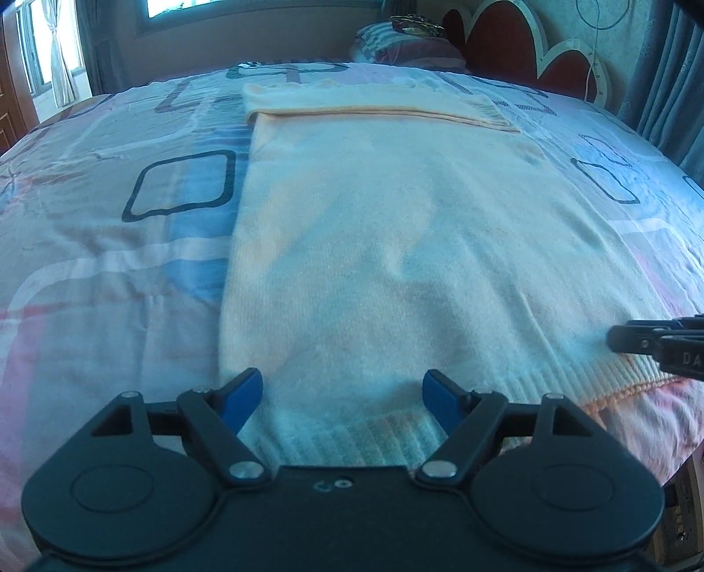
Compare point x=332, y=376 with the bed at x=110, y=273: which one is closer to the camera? Point x=332, y=376.
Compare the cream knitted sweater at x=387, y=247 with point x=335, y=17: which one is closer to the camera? The cream knitted sweater at x=387, y=247.
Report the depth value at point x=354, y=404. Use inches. 5.8 inches.
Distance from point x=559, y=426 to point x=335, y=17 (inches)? 90.6 inches.
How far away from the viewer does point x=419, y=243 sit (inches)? 8.5 inches.
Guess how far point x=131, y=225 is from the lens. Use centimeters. 22.3 centimeters.
